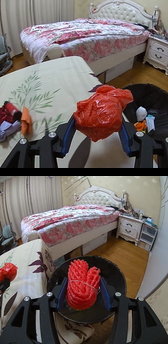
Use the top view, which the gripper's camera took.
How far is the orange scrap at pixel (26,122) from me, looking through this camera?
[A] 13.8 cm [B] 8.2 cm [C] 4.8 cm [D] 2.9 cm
[A] 13.8 cm
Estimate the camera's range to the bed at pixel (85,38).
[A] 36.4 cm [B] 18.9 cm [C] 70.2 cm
[C] 70.2 cm
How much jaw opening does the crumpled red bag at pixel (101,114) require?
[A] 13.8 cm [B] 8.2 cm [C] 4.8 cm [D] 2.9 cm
[C] 4.8 cm
